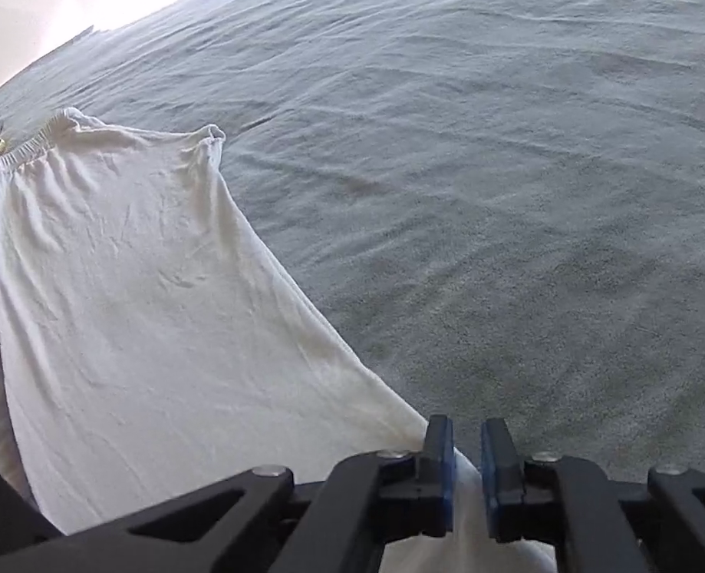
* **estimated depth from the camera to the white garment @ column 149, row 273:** 12 inches.
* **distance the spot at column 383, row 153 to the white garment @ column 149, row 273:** 6 inches.
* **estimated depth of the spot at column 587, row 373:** 7 inches.
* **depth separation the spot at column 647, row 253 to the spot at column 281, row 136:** 7 inches.
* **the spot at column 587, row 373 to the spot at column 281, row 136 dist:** 10 inches.
